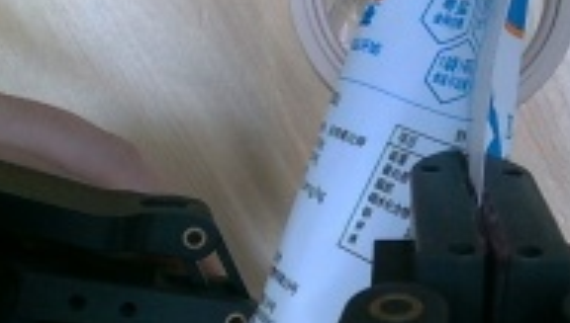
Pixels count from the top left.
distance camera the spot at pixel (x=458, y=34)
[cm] 12.9 centimeters
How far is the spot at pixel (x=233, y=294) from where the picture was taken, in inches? 6.0 inches
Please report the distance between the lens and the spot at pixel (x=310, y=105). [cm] 26.5 centimeters
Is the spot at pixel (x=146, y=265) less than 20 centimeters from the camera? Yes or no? Yes
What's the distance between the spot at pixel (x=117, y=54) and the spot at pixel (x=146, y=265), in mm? 144 millimeters
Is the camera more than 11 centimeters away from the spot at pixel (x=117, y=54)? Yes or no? Yes
